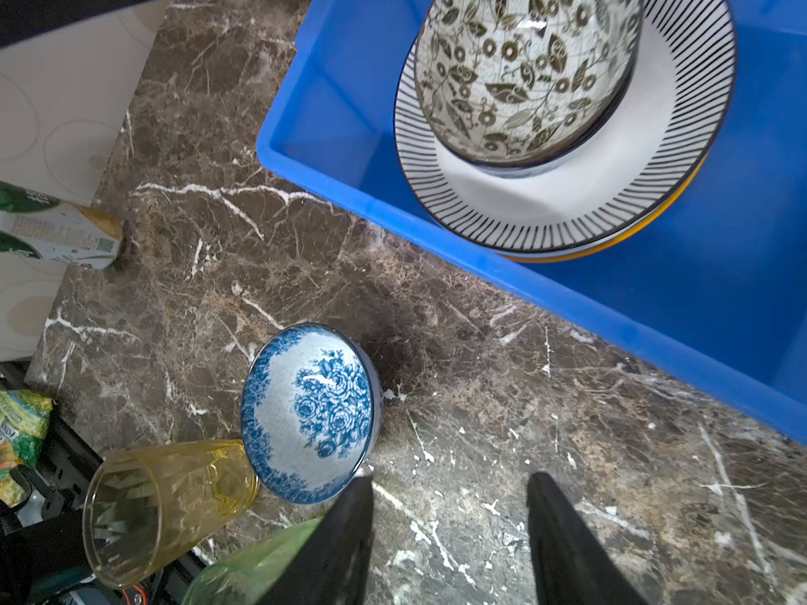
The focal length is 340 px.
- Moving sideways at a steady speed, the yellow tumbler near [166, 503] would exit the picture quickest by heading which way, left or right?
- Left
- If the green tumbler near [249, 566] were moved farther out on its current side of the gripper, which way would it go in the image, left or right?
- Left
